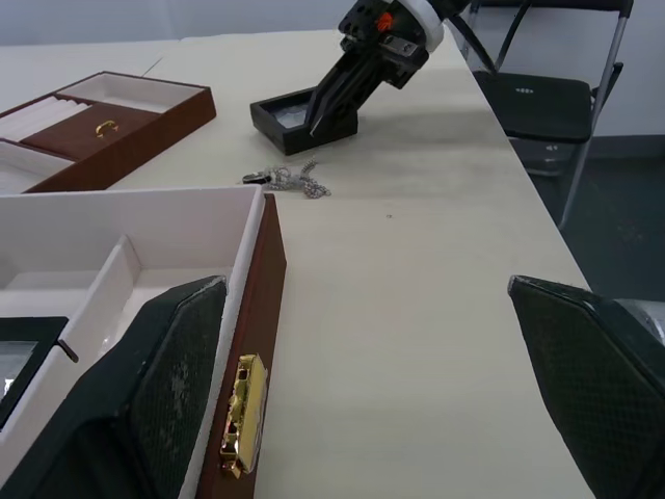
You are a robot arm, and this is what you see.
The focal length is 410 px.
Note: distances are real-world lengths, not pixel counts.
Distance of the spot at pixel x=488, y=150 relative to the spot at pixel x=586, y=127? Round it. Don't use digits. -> One hundred ten centimetres.
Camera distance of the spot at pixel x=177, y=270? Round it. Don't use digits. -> Twenty-two centimetres.
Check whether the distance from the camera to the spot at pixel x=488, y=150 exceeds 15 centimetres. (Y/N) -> Y.
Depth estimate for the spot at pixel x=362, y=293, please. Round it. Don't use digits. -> Twenty-two centimetres.
